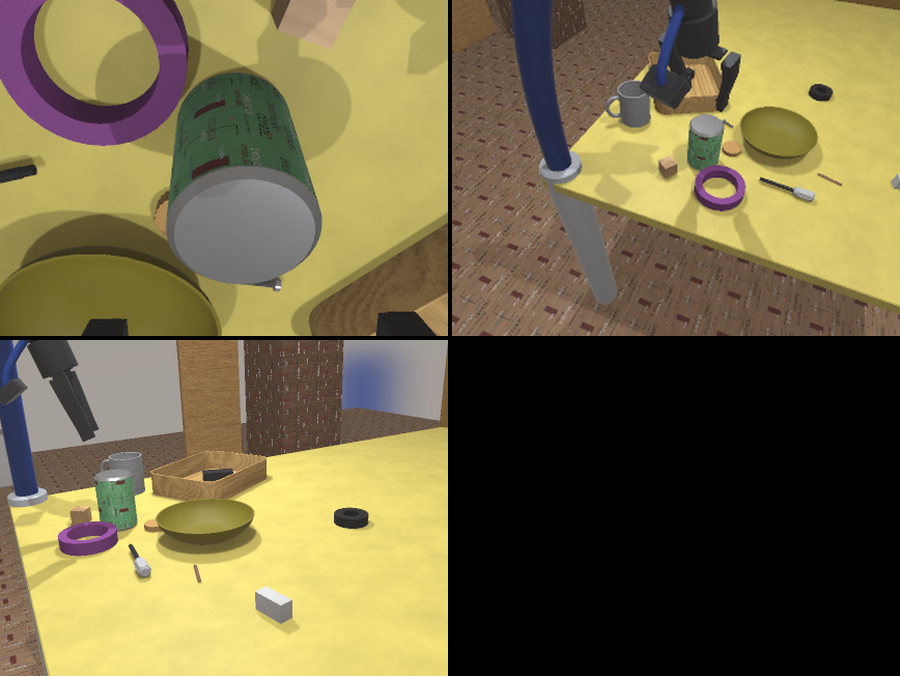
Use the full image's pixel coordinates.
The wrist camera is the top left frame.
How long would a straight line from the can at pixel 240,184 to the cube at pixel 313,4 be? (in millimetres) Best guess: 103 mm.
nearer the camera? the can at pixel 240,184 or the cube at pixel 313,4 The nearer one is the can.
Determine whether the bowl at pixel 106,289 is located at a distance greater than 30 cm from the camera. yes
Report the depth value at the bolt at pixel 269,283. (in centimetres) Around 38.4 cm.
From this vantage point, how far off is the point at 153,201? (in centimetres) The camera is 34.1 cm from the point at 153,201.
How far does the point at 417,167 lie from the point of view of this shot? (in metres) 0.331 m, roughly.
